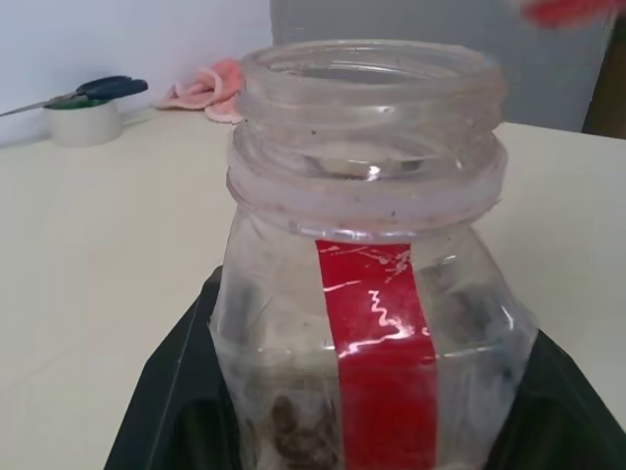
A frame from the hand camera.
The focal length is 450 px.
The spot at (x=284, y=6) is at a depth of 0.804 meters.
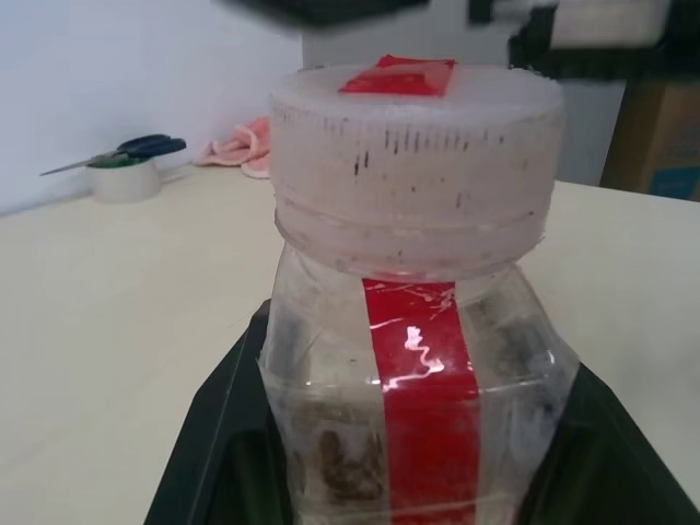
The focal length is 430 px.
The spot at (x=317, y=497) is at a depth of 0.064 meters.
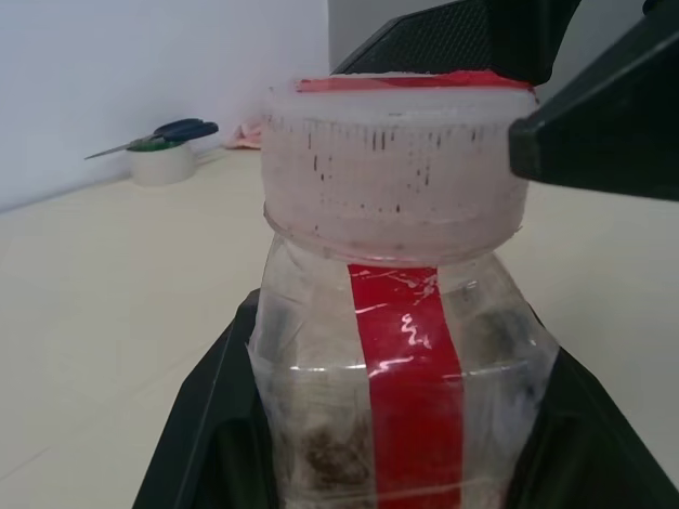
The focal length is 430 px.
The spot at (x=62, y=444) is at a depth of 0.218 meters.
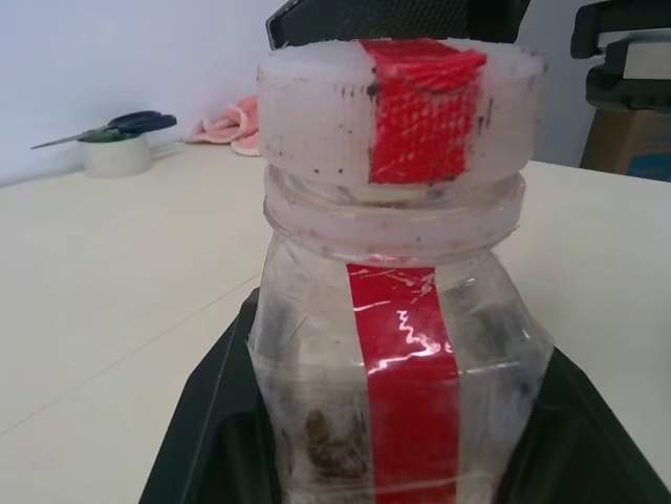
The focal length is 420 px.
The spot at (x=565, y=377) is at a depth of 0.065 meters.
